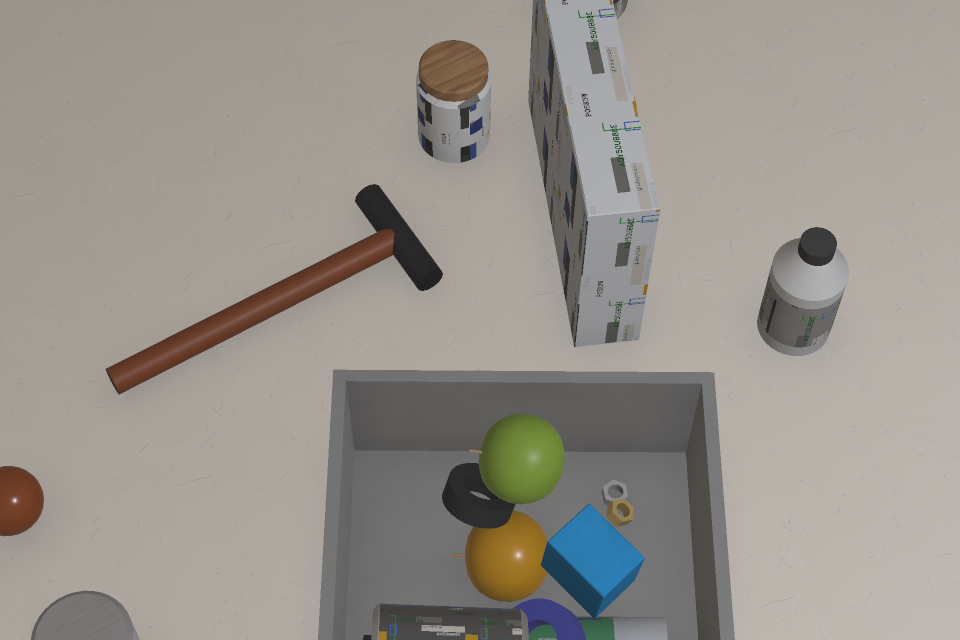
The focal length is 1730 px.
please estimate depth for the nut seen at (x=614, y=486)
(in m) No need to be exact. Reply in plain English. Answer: Roughly 1.4 m.
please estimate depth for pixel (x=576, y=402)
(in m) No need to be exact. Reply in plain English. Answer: Roughly 1.4 m.
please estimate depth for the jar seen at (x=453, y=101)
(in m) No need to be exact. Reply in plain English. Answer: Roughly 1.5 m.
